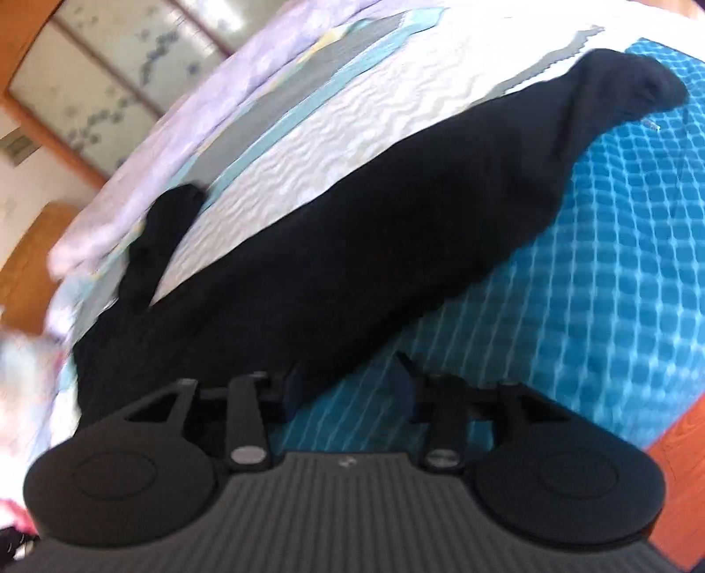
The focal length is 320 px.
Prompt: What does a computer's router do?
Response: Forwards data between networks

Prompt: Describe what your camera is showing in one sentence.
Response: A black garment lies stretched across a bed with a textured blue cover and a pale patterned sheet, with a dark gripper in the foreground.

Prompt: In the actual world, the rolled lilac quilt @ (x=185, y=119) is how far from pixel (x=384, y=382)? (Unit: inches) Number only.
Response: 42.3

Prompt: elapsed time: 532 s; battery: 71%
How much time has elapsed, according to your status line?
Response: 532 s

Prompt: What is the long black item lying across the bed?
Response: A piece of dark clothing, likely pants

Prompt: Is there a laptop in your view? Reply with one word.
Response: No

